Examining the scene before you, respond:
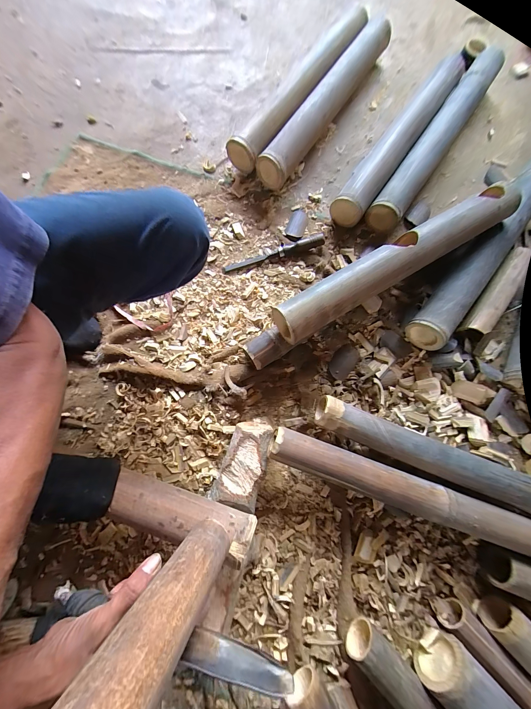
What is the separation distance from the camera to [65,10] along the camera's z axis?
2.379 ft

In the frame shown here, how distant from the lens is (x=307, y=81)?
2.003 ft

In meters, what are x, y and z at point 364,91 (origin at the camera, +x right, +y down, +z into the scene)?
(0.269, -0.715, 0.718)

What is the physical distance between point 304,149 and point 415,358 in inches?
22.51

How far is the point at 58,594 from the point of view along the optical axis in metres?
0.292

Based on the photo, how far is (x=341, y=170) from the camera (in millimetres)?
656

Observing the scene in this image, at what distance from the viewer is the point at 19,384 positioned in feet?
0.658

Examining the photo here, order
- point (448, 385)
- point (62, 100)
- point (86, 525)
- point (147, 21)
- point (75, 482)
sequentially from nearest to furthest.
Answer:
point (75, 482) → point (86, 525) → point (448, 385) → point (62, 100) → point (147, 21)

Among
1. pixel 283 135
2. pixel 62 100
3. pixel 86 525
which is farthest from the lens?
pixel 62 100

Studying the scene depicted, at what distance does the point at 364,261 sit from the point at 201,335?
0.347 metres

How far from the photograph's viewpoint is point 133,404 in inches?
20.18

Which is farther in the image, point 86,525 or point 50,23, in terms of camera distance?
point 50,23

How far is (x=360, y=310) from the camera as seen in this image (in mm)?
576

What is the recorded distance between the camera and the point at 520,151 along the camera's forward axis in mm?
687

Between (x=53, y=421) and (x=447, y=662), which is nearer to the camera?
(x=53, y=421)

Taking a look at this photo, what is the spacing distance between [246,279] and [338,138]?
0.458 metres

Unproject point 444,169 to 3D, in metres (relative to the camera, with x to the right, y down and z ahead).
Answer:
(0.447, -0.463, 0.662)

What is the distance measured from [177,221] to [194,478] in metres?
0.431

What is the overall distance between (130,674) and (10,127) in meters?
1.061

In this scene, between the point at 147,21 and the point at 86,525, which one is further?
the point at 147,21

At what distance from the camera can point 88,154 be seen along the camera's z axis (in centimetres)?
62.6

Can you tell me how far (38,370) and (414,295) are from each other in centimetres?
65.4

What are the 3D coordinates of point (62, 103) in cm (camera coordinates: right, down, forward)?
(-52.1, -64.0, 65.4)
